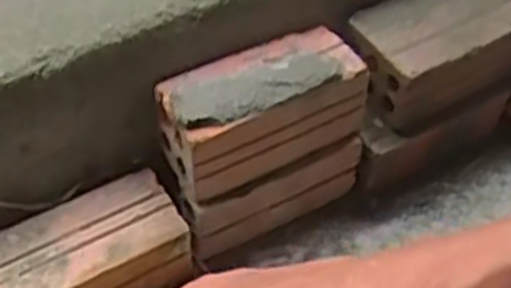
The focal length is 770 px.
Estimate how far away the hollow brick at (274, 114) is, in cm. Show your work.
Edge pixels: (162, 150), (368, 71)
Physical size ≈ 18.6 cm
Size in pixels = √((368 - 162)² + (150 - 71)²) = 221 px
Depth = focal length · physical size / size in pixels = 770 · 18.6 / 221 = 64.8 cm
